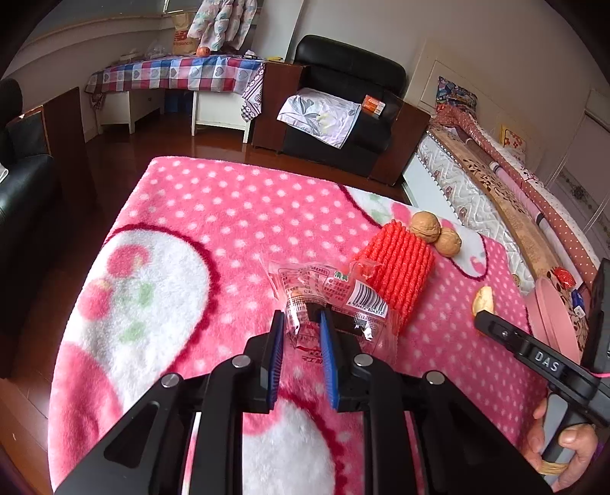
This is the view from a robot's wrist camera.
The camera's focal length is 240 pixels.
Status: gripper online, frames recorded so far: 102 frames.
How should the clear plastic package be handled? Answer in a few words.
Grip gently, without crushing it
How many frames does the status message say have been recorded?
The status message says 102 frames have been recorded.
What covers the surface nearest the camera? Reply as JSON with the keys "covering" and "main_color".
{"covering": "fuzzy cloth", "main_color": "pink"}
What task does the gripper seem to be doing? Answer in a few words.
Picking up a plastic package
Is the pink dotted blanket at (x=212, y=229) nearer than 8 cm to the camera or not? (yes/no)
No.
